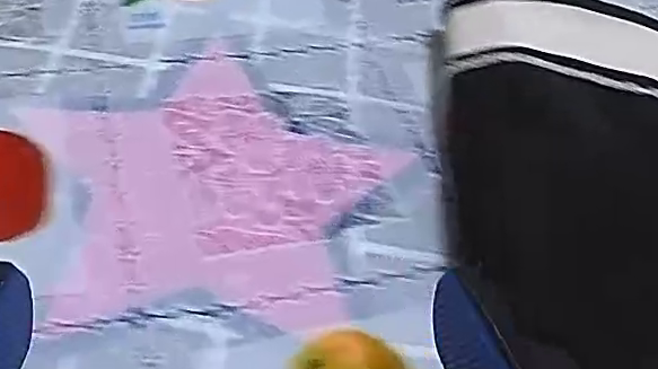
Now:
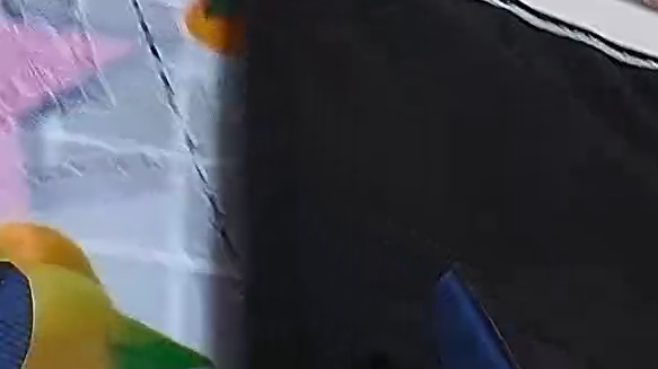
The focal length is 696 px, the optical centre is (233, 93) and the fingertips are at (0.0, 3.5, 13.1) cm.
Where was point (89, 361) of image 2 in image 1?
out of view
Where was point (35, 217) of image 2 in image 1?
[354, 324]
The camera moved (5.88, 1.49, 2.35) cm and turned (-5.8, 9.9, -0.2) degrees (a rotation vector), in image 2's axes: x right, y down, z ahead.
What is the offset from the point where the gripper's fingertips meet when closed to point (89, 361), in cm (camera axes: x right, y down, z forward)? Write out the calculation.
In image 1: out of view, so can't triangulate
Depth by eye ≈ 17.0 cm
Right of the camera ≈ -3.8 cm
Down from the camera ≈ 7.0 cm
From the fingertips = (right, down, depth) - fingertips = (-3.8, 7.0, 17.0) - (0.0, 3.5, 13.1) = (-3.8, 3.5, 3.9) cm
Between the fingers? no
